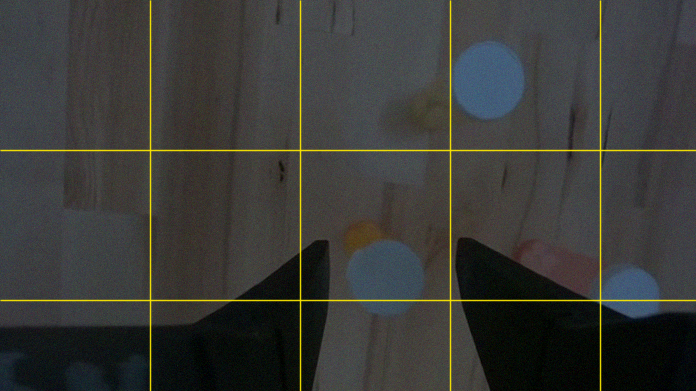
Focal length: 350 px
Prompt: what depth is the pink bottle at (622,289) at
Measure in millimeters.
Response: 139 millimeters

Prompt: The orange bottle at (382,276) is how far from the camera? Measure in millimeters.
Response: 125 millimeters

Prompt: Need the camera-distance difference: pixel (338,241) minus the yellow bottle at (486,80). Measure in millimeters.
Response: 64 millimeters

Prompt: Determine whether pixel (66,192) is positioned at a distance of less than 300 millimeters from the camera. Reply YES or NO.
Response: YES

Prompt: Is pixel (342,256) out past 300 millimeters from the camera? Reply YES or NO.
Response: NO

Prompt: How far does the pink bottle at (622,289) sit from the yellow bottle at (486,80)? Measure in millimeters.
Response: 100 millimeters

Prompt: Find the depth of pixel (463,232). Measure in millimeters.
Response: 195 millimeters

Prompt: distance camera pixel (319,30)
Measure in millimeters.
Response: 176 millimeters

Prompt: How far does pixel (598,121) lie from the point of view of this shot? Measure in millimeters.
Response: 198 millimeters

